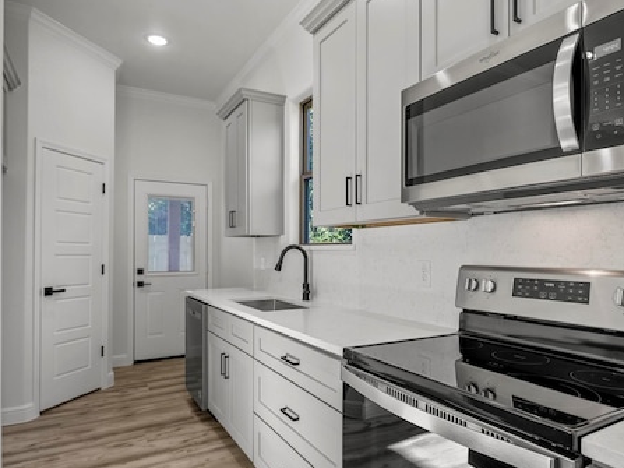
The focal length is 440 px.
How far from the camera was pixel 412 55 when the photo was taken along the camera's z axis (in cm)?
170

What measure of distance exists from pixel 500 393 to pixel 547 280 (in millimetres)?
569

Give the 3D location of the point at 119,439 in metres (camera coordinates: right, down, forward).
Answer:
(-1.26, 1.35, 2.89)

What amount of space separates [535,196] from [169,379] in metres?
3.91

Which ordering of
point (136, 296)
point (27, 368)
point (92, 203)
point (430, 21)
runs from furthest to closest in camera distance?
1. point (136, 296)
2. point (92, 203)
3. point (27, 368)
4. point (430, 21)

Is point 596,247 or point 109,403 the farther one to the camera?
point 109,403

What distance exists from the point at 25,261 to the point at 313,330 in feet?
8.44

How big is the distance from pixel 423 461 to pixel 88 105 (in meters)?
3.99

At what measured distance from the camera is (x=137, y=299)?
16.0 ft

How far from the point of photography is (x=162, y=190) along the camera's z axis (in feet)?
16.6

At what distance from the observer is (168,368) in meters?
4.66

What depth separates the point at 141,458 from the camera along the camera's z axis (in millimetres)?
2607

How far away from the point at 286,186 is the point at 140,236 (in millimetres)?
2189

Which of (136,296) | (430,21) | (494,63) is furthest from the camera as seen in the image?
(136,296)

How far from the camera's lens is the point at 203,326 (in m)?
3.21

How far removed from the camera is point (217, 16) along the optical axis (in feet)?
11.4

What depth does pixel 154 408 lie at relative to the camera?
11.3 feet

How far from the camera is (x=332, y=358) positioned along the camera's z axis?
5.20 feet

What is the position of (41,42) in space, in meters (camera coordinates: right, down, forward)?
(-2.07, -1.46, 3.47)

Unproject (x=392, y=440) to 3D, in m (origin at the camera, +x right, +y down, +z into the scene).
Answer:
(0.23, 0.59, 1.24)

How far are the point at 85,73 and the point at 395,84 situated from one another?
127 inches

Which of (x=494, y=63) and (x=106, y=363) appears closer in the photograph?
(x=494, y=63)
